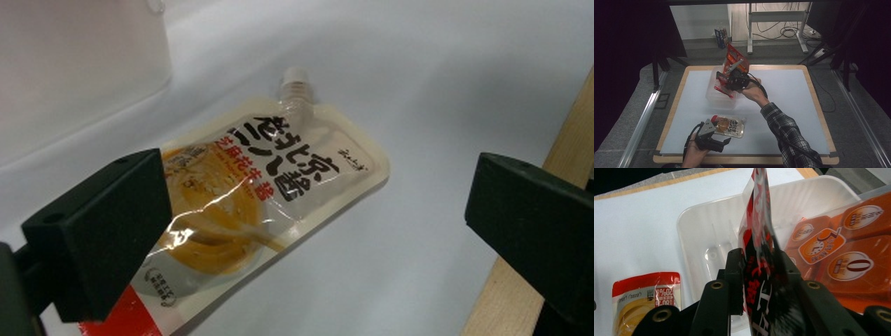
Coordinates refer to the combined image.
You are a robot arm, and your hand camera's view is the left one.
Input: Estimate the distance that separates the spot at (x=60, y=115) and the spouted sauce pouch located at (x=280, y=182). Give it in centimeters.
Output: 13 centimeters.
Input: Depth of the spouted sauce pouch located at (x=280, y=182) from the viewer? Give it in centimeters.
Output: 15 centimeters.
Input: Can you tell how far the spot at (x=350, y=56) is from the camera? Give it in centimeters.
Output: 24 centimeters.
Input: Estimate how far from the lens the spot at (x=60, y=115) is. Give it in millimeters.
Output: 168 millimeters.
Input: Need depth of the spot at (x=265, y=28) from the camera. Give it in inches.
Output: 10 inches.
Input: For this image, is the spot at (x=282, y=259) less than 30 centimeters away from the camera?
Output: Yes.
